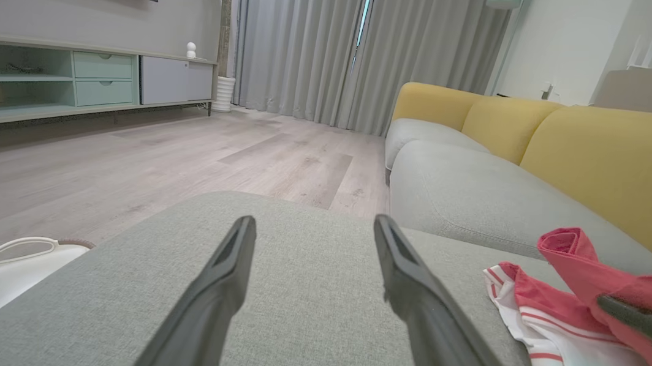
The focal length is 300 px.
distance from camera to pixel column 516, row 34 (meters)?
2.93 m
Guess how far pixel column 313, row 60 is from the lens. Answer in meters.
3.62 m
Which is closest to the camera between pixel column 30, row 27 and pixel column 339, row 333?
pixel column 339, row 333
Work out whether pixel column 214, row 232 or pixel column 6, row 358 is the more distant one.
pixel column 214, row 232
Report the depth value at pixel column 323, row 197. Answer in meters.
1.52 m
need distance pixel column 313, row 60 to pixel column 30, row 27
Answer in meters.
2.61 m
Distance, pixel column 6, row 358 to pixel column 339, row 333 (meters)?
0.23 m
